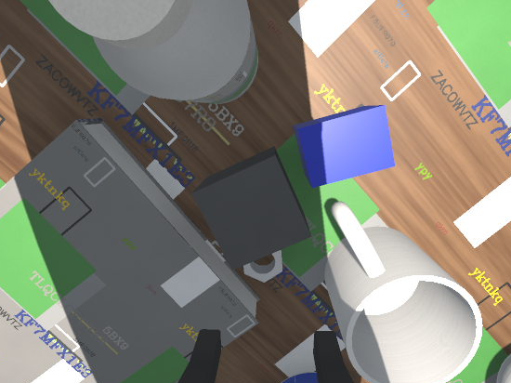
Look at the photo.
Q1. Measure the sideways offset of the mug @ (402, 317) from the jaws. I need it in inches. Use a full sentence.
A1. Taken left-right from the claw, the mug @ (402, 317) is located 3.6 inches right.

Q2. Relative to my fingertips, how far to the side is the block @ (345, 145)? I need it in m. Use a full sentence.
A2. The side offset from the fingertips to the block @ (345, 145) works out to 0.040 metres right.

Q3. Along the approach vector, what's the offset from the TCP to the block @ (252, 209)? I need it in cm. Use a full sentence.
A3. Depth-wise, along the approach, the block @ (252, 209) lies in front of the fingers by 6.3 centimetres.

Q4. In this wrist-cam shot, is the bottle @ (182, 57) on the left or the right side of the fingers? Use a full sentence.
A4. With respect to the fingers, the bottle @ (182, 57) is located on the left.

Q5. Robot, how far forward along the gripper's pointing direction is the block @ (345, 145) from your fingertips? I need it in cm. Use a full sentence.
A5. Along the tool axis, the block @ (345, 145) sits beyond the tool tip by 6.8 centimetres.

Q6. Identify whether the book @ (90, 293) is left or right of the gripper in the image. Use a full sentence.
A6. Relative to my fingers, the book @ (90, 293) is on my left.

